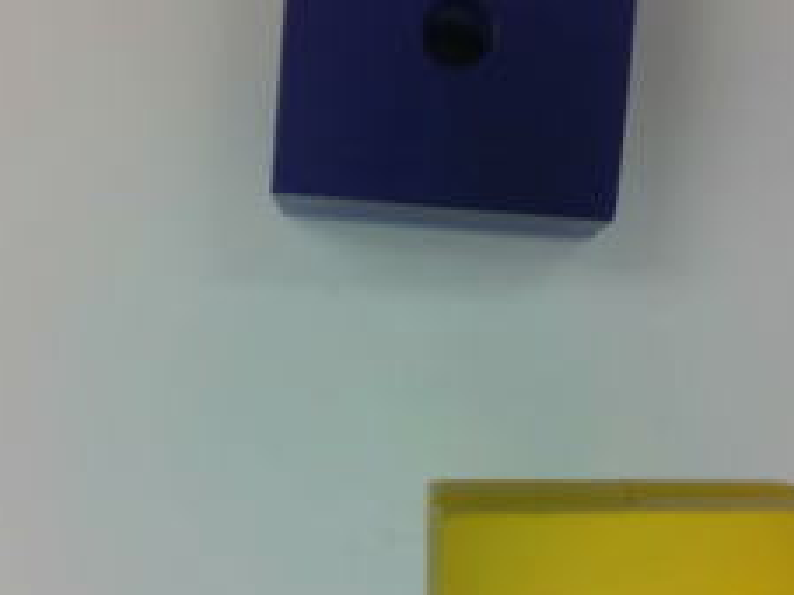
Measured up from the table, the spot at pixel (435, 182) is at 1 inch.
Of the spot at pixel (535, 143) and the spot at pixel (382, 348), the spot at pixel (382, 348) is lower.
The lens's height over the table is 11 inches.
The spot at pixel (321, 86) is 1 inch above the table.
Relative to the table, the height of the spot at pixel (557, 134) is 1 inch.
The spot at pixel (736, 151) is 0 inches above the table.
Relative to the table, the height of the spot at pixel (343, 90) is 1 inch.
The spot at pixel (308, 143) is 1 inch above the table.
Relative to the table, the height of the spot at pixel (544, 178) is 1 inch.
